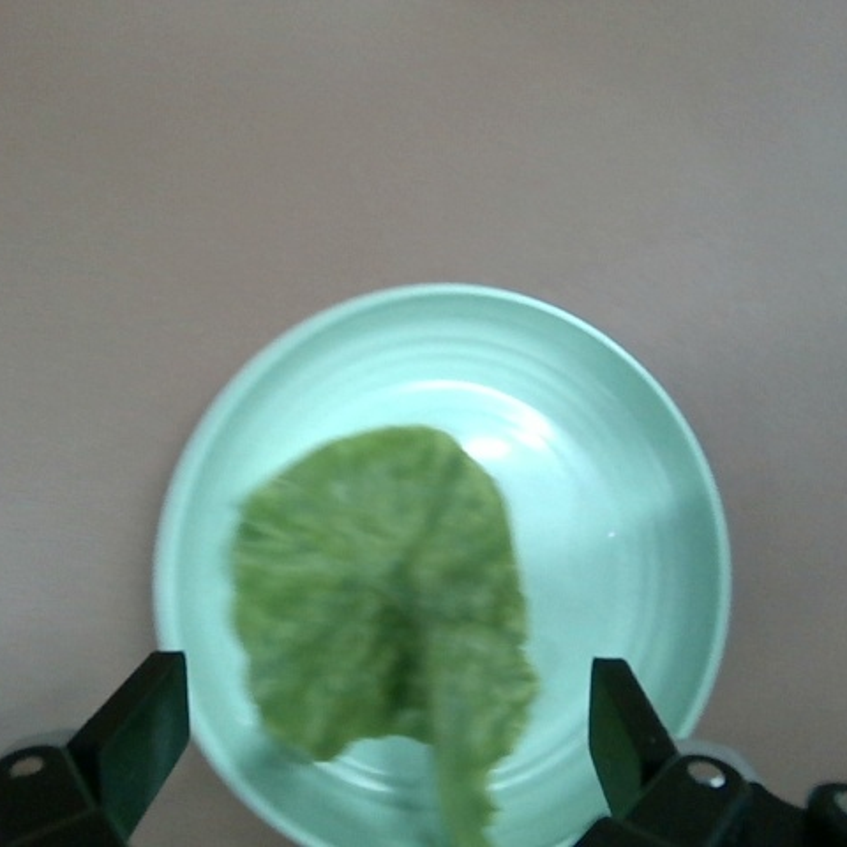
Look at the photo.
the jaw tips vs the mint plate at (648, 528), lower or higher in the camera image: lower
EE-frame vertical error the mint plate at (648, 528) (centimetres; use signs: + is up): 1.4
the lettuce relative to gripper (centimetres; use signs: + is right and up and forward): [-0.7, 0.1, 6.8]
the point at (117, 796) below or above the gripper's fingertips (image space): below
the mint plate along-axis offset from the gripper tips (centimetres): 10.9
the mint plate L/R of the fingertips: right
